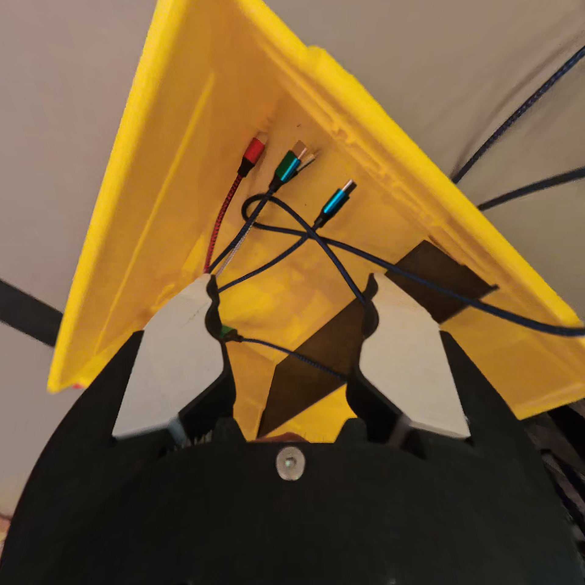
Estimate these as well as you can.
Input: How much extra distance from the camera does the teal plug at (337, 199) have compared with the point at (345, 126)? Measure in cm.
Output: 5.4cm
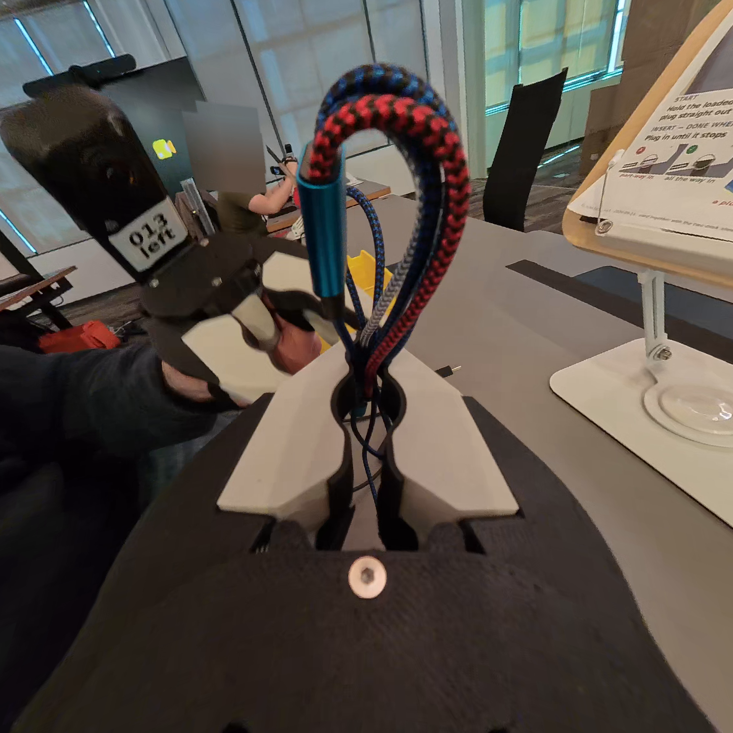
Input: How much extra distance from the camera does the wall screen at (159, 131) have compared with the grey work table at (515, 277)? Measure in cm.
Output: 219.0cm
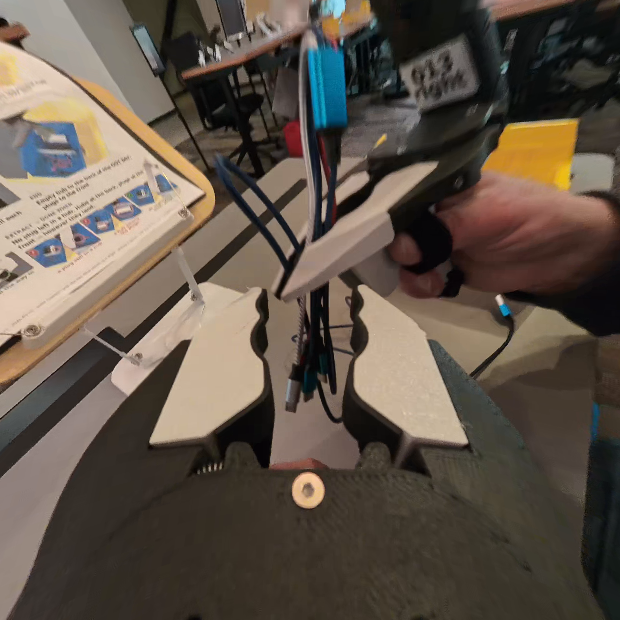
Input: How much extra distance from the camera does the black swivel stool at (241, 114) have compared with the stand at (84, 188)? Measure in cm.
Output: 190.9cm
